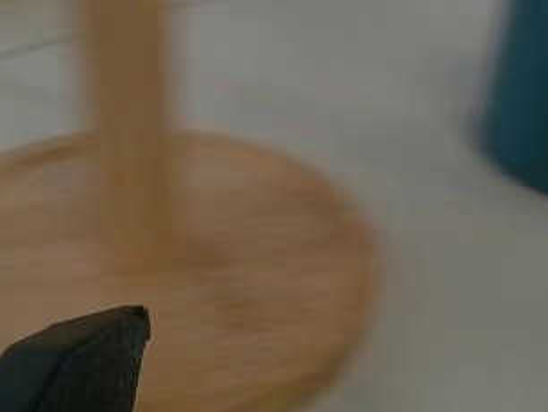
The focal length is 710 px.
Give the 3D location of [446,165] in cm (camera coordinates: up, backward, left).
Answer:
(1.6, -27.8, -6.8)

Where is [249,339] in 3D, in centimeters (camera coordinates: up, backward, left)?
(-3.5, -18.4, 0.6)

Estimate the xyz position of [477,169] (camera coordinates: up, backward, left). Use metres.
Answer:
(0.014, -0.278, -0.081)

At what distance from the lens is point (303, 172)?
0.795 feet

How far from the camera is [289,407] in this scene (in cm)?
17.2

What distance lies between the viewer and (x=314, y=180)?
0.784 ft

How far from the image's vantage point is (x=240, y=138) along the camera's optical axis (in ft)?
0.924

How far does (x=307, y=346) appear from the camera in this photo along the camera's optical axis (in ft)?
0.596

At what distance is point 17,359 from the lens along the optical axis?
0.252 feet

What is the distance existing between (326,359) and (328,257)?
41mm

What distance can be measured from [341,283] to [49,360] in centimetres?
13.3

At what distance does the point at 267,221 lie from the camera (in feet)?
0.739

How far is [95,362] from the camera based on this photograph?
8.3 cm

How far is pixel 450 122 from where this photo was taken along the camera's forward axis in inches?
12.01
